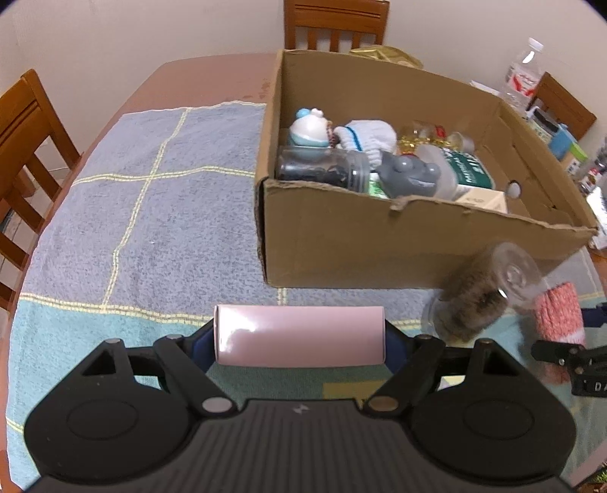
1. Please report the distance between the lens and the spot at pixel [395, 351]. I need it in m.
0.114 m or so.
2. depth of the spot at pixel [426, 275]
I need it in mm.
Close to 190 mm.
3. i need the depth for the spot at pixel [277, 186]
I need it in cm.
The depth is 12.2 cm.
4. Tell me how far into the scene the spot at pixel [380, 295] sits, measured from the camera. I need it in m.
0.213 m from the camera.
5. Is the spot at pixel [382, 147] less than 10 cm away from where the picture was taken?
No
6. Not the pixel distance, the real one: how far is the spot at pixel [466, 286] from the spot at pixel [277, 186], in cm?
About 13.2 cm.
